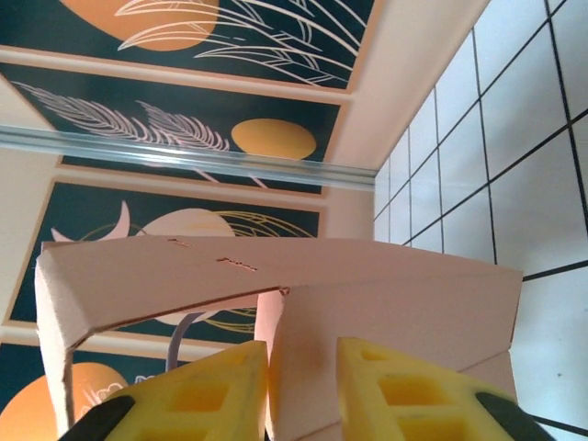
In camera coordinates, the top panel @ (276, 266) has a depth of 122mm.
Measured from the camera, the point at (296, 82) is 592mm away.
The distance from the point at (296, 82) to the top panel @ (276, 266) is 531mm.
